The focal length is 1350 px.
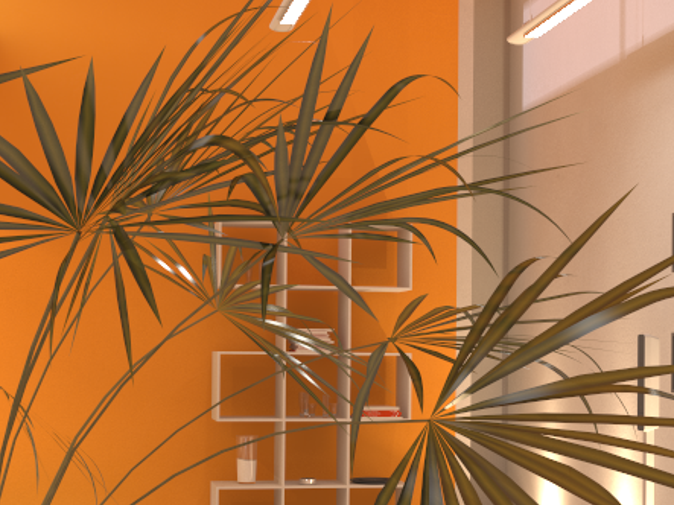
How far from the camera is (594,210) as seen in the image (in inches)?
297

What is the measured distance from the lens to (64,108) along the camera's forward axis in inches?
327

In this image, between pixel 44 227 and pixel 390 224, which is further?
pixel 390 224

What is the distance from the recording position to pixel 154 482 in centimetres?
825

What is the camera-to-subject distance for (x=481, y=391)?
9.18 m

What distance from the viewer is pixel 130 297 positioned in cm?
830

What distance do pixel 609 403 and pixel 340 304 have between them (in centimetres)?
193

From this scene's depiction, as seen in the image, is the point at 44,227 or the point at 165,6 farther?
the point at 165,6

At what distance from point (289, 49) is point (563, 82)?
1739 mm

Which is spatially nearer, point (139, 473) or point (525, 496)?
point (525, 496)

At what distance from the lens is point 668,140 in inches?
260

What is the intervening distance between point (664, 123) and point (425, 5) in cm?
254

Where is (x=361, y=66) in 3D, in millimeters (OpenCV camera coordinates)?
(156, -1183, 8668)

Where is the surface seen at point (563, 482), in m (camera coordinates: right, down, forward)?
(0.37, 0.37, 2.18)

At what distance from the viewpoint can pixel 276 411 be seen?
27.3 feet

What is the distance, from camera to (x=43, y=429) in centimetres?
815

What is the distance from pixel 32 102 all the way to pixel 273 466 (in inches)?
259

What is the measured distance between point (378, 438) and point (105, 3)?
3.19 meters

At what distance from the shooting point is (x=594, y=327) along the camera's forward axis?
2.34m

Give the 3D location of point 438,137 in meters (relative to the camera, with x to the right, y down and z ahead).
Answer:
(0.66, -0.74, 8.73)

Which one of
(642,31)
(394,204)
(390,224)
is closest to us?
(394,204)

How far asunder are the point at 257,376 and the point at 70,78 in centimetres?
216

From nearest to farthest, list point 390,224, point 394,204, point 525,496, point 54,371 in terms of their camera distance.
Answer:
point 525,496
point 394,204
point 390,224
point 54,371
